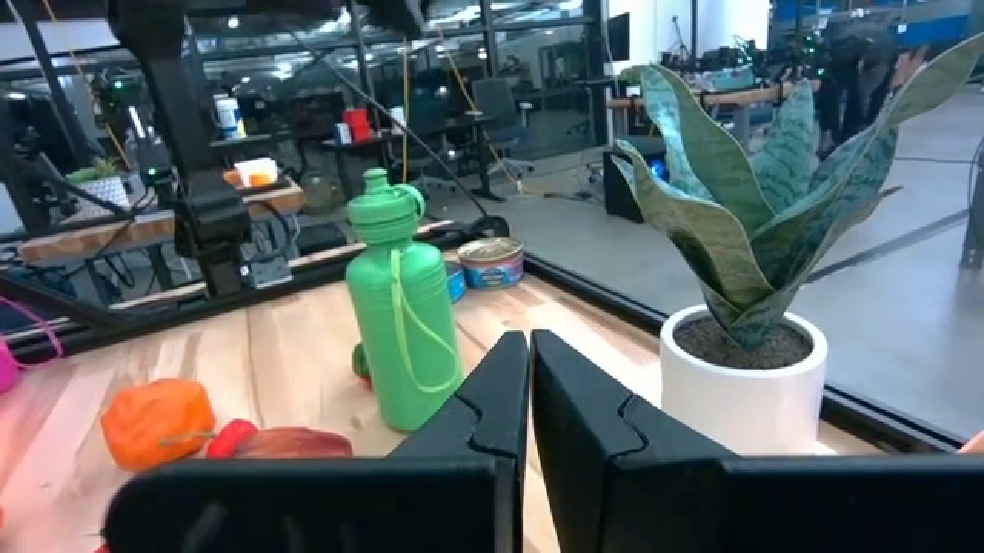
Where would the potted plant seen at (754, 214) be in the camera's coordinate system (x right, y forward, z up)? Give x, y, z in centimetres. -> (13.7, 26.0, 3.1)
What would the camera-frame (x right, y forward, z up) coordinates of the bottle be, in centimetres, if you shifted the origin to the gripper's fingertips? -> (-7.5, 22.7, 1.7)
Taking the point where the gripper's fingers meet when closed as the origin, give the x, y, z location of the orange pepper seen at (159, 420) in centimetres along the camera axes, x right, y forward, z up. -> (-25.6, 25.9, -9.0)
